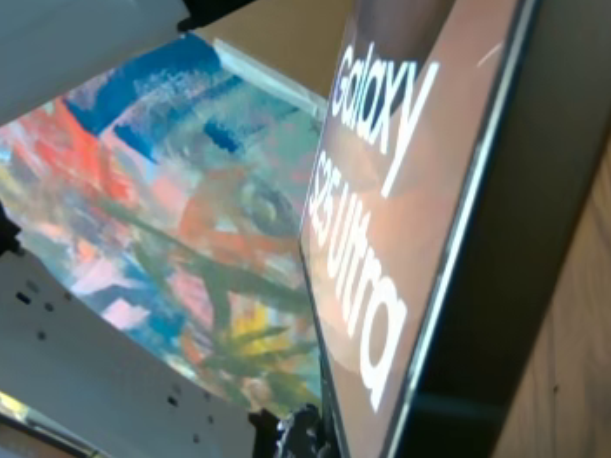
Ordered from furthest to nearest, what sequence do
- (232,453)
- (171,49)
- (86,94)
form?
1. (86,94)
2. (171,49)
3. (232,453)

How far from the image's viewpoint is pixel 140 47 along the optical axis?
223 mm

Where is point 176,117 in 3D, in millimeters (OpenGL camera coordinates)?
(-205, 178, -918)

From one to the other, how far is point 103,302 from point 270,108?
67.6 centimetres

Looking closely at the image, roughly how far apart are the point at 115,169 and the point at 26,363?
760 mm

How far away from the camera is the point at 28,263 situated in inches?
12.78

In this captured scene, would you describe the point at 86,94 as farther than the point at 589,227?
Yes

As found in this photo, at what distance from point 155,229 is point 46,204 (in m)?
0.220

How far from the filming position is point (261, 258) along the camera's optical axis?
1.098 m

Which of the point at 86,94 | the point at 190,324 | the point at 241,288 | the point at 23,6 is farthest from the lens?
the point at 190,324

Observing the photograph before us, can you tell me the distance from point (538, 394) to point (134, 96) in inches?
29.74

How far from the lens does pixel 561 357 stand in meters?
0.373

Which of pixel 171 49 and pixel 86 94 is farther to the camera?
pixel 86 94

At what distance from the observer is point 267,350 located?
1291 mm

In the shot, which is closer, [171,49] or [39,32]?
[39,32]

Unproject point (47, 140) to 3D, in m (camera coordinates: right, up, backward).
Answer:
(-0.447, 0.154, -1.004)

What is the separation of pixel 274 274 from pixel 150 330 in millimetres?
389

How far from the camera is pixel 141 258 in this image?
1166 mm

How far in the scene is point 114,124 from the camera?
0.951 metres

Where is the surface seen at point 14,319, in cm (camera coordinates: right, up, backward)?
(-15.3, -4.8, -30.3)

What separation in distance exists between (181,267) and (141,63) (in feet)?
1.442

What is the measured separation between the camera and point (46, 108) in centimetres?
96.1

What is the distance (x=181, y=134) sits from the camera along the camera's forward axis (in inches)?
37.01
